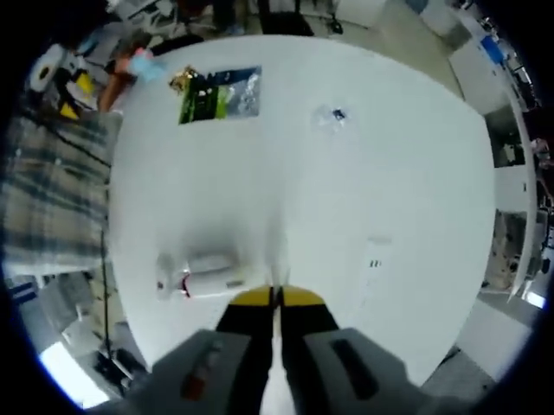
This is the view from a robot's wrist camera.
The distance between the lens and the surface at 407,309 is 28.3 cm.
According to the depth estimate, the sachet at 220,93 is 27.9 cm from the camera.
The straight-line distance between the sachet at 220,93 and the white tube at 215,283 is 33.0 cm.
